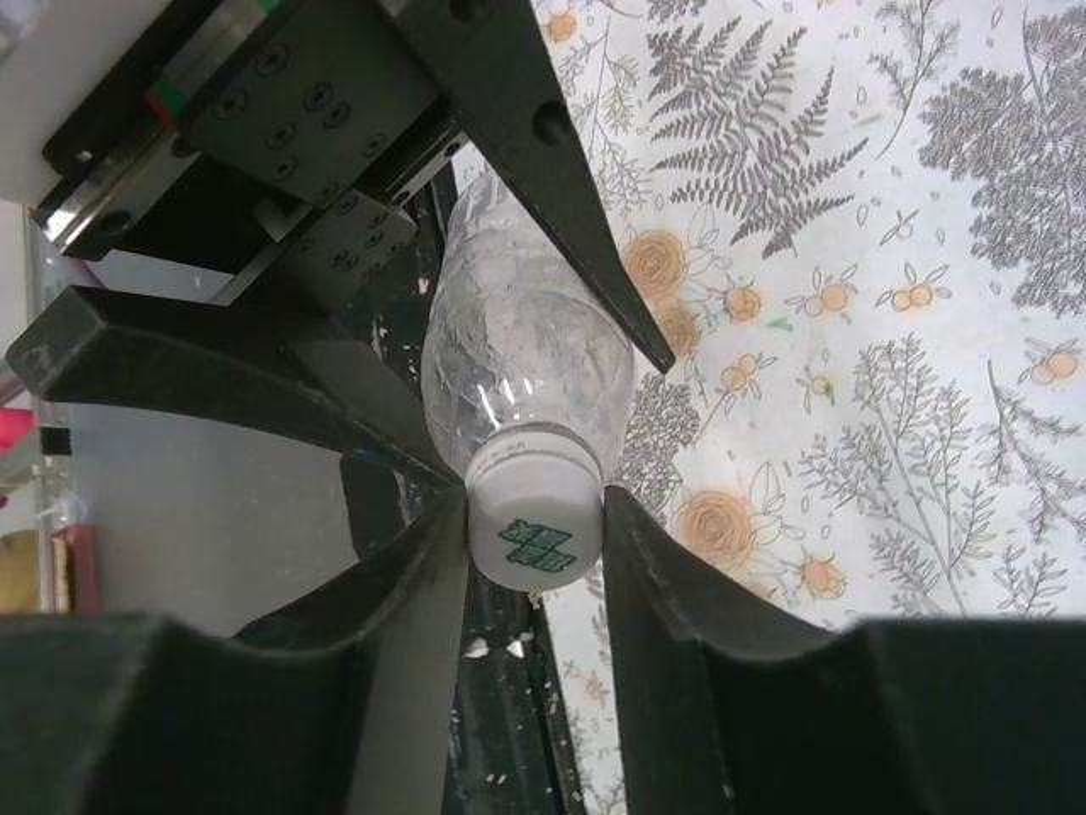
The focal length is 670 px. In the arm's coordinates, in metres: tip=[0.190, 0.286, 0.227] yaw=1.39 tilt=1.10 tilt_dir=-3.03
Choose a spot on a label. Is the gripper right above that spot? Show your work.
Label: pixel (537, 542)
Going straight down, the gripper lands at: (537, 500)
Offset right in the image ≈ 0.004 m
Offset up in the image ≈ -0.008 m
Image right, in the arm's axes = (cos(yaw), sin(yaw)) = (cos(1.39), sin(1.39)) = (0.180, 0.984)
Image up, in the arm's axes = (-sin(yaw), cos(yaw)) = (-0.984, 0.180)
Move = offset right · image right + offset up · image up = 0.004 · (0.180, 0.984) + (-0.008) · (-0.984, 0.180) = (0.009, 0.002) m
Goal = tip + move = (0.190, 0.286) + (0.009, 0.002) = (0.199, 0.288) m
Length of the move = √(0.009² + 0.002²) = 0.009 m
Lined up (within 0.02 m)? 0.009 < 0.02, so yes
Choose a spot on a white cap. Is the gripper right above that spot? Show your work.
White cap: pixel (533, 479)
Going straight down, the gripper lands at: (537, 500)
Offset right in the image ≈ 0.006 m
Offset up in the image ≈ 0.004 m
Image right, in the arm's axes = (cos(yaw), sin(yaw)) = (cos(1.39), sin(1.39)) = (0.180, 0.984)
Image up, in the arm's axes = (-sin(yaw), cos(yaw)) = (-0.984, 0.180)
Move = offset right · image right + offset up · image up = 0.006 · (0.180, 0.984) + 0.004 · (-0.984, 0.180) = (-0.003, 0.007) m
Goal = tip + move = (0.190, 0.286) + (-0.003, 0.007) = (0.187, 0.293) m
Length of the move = √((-0.003)² + 0.007²) = 0.008 m
Lined up (within 0.02 m)? 0.008 < 0.02, so yes
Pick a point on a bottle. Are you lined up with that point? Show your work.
Bottle: pixel (526, 360)
Going straight down, the gripper lands at: (537, 500)
Offset right in the image ≈ -0.008 m
Offset up in the image ≈ 0.034 m
Image right, in the arm's axes = (cos(yaw), sin(yaw)) = (cos(1.39), sin(1.39)) = (0.180, 0.984)
Image up, in the arm's axes = (-sin(yaw), cos(yaw)) = (-0.984, 0.180)
Move = offset right · image right + offset up · image up = -0.008 · (0.180, 0.984) + 0.034 · (-0.984, 0.180) = (-0.035, -0.002) m
Goal = tip + move = (0.190, 0.286) + (-0.035, -0.002) = (0.155, 0.284) m
Length of the move = √((-0.035)² + (-0.002)²) = 0.035 m
Lined up (within 0.02 m)? 0.035 ≥ 0.02, so no
